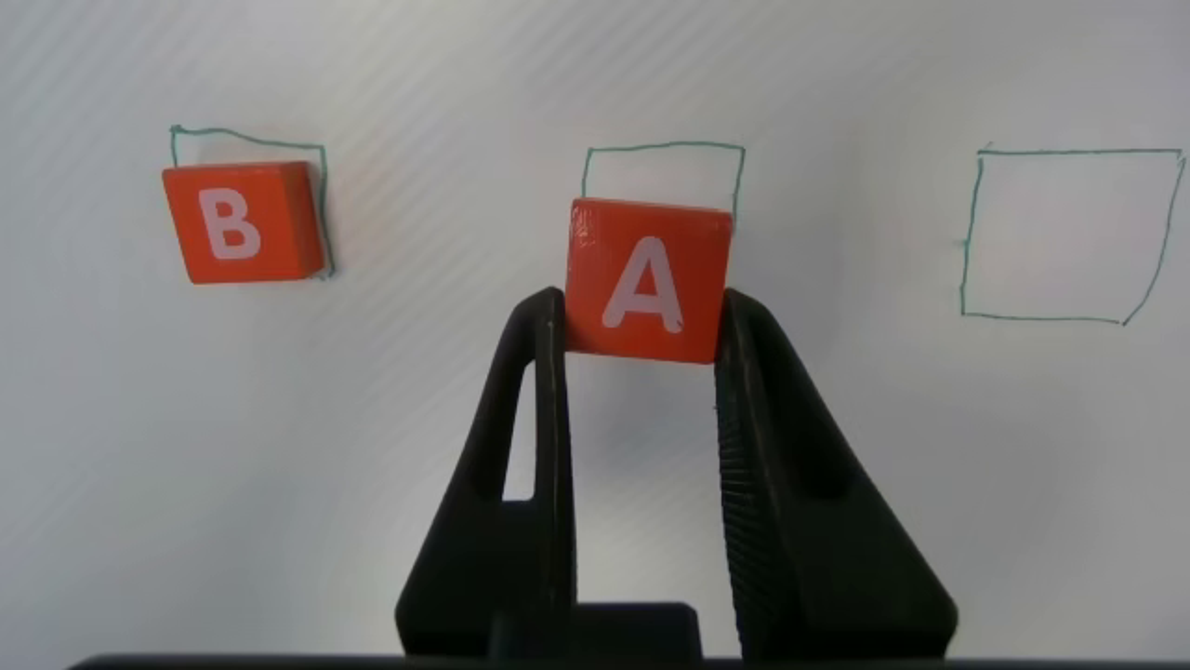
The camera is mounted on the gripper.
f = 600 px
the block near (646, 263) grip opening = 2.9 cm.
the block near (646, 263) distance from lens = 11.0 cm.
